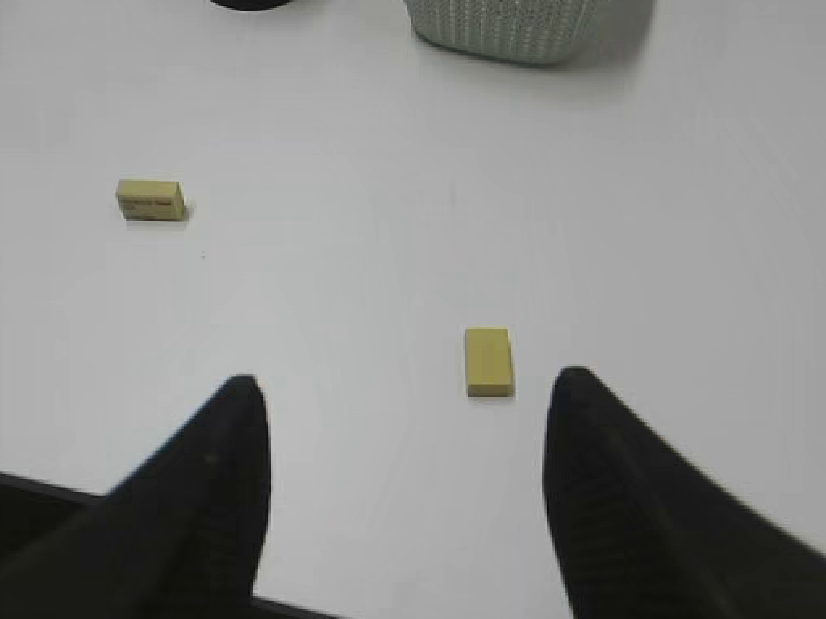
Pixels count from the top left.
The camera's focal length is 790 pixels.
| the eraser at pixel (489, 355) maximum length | 3.2 cm |
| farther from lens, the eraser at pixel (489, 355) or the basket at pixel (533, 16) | the basket |
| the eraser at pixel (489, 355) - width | 2.1 cm |
